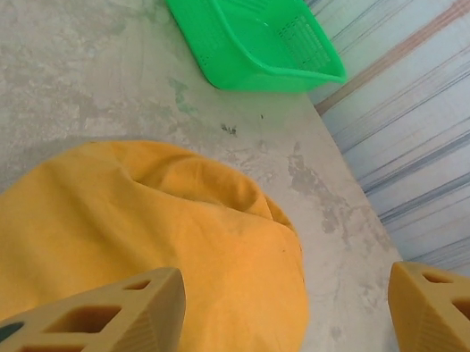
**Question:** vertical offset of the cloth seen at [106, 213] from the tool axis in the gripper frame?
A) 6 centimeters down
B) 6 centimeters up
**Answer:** A) 6 centimeters down

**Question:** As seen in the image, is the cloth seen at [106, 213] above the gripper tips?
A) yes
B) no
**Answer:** A) yes

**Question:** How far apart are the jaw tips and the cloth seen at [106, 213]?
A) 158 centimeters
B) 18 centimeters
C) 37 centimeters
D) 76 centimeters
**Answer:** B) 18 centimeters

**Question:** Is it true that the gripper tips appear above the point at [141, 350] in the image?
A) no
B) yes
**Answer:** B) yes

